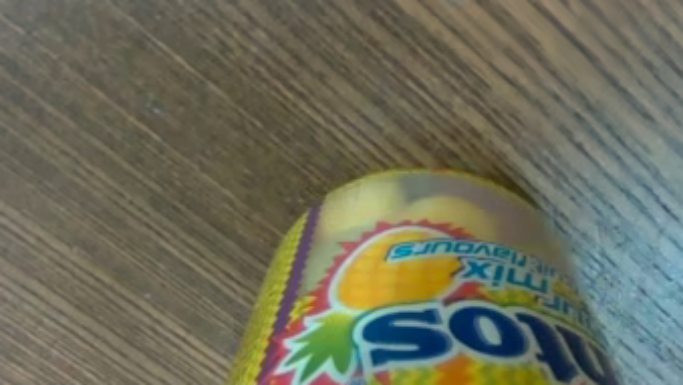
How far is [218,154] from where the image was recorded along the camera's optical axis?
0.401ft

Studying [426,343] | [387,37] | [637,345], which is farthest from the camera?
[637,345]

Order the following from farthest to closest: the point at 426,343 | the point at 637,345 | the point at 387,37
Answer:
the point at 637,345 → the point at 387,37 → the point at 426,343

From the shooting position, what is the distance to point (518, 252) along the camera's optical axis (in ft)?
0.316

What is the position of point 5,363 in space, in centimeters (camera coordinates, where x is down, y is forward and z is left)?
(3.9, 15.0, 7.6)

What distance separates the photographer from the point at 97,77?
0.118 m

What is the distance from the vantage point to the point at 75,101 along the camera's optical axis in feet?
0.394

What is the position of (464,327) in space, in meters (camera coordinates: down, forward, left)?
(0.016, 0.076, -0.014)

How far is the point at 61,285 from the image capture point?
139mm

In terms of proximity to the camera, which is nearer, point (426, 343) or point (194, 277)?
point (426, 343)

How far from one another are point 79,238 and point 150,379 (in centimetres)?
3.7

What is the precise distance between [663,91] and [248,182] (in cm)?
7.5

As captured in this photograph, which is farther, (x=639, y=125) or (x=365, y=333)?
(x=639, y=125)

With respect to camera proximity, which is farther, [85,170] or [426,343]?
[85,170]

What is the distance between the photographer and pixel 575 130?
114mm

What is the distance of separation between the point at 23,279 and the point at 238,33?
0.072 meters

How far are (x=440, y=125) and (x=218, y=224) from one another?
47 millimetres

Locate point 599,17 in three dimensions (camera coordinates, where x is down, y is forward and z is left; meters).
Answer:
(-0.029, 0.105, -0.042)

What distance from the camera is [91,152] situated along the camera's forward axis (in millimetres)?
124

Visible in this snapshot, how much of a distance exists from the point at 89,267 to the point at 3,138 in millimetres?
31

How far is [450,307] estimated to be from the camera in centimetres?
8.0

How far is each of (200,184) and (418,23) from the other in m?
0.051

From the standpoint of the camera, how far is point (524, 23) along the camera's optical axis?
0.107m
